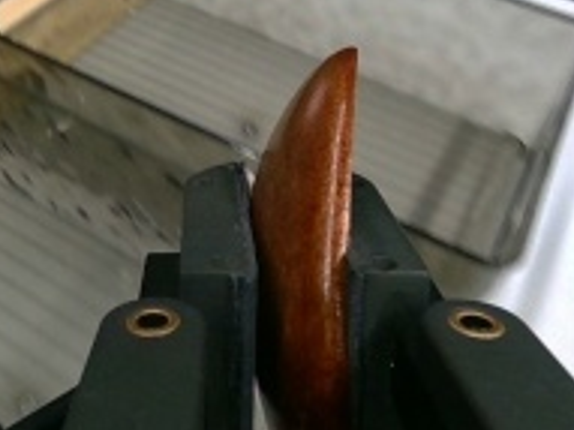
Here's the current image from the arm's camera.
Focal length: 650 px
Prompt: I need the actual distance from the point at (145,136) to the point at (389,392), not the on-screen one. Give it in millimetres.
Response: Approximately 172 mm.

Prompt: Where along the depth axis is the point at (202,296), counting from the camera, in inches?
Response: Approximately 3.0 in.

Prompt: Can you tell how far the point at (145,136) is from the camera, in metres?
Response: Approximately 0.231 m.

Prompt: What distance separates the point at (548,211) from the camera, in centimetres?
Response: Approximately 33.5 cm.

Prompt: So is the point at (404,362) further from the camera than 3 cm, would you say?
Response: Yes.

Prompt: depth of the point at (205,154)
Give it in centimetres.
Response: Approximately 22.9 cm.

